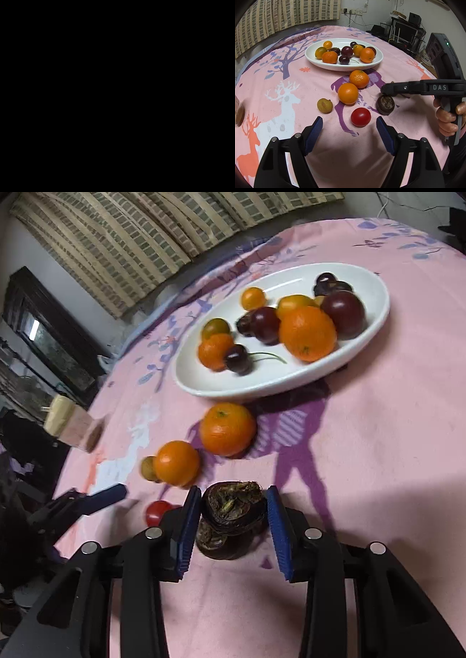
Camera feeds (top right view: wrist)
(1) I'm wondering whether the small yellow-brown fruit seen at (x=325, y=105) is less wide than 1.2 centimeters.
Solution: no
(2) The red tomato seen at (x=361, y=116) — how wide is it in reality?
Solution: 3.1 centimeters
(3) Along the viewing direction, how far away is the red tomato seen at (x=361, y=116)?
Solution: 12.5 centimeters
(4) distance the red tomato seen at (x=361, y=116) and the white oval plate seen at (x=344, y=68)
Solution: 11.3 centimeters
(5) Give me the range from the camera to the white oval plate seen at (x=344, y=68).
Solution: 18.7 centimeters
